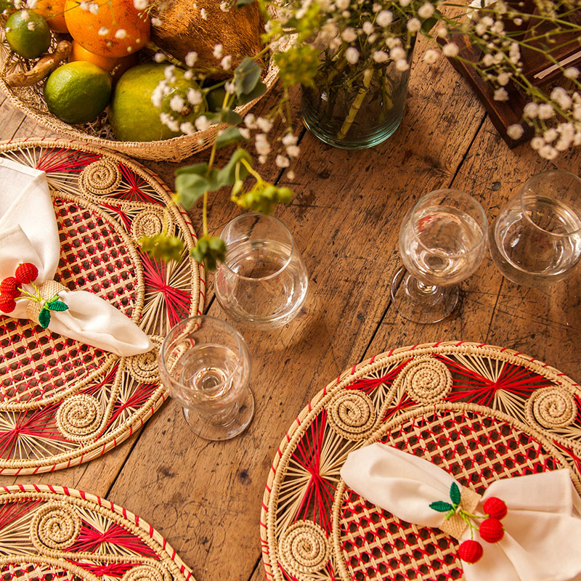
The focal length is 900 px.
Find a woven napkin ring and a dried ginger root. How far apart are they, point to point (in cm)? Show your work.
Woven napkin ring: pixel (457, 510), depth ≈ 71.9 cm
Dried ginger root: pixel (41, 67), depth ≈ 80.7 cm
Gap in the image plane ≈ 51.6 cm
Depth gap = 80.7 - 71.9 = 8.8 cm
Distance = √(gap in the image plane² + depth gap²) = √(51.6² + 8.8²) = 52.3 cm
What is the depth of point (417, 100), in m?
0.878
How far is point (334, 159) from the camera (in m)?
0.861
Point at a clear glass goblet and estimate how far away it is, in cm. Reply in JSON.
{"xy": [437, 253], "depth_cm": 75.2}
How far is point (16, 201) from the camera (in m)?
0.823
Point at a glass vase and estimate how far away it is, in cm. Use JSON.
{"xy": [356, 102], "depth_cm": 77.2}
